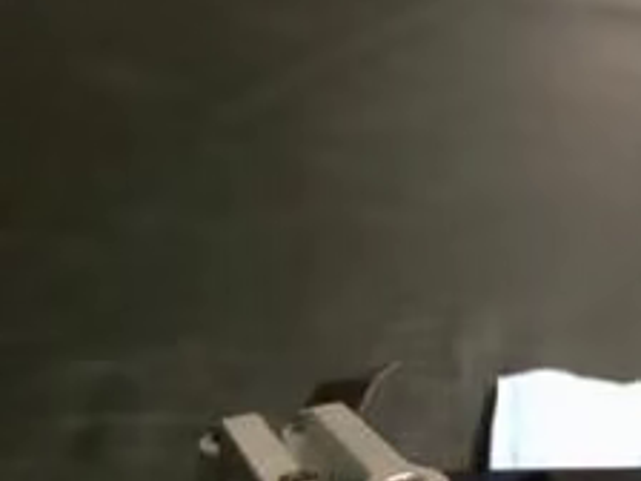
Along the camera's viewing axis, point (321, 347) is 25.5 centimeters out.
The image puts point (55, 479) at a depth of 23.4 centimeters.
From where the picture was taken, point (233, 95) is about 32.7 centimeters away.
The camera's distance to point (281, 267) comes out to 27.4 centimeters.
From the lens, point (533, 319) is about 25.9 centimeters away.
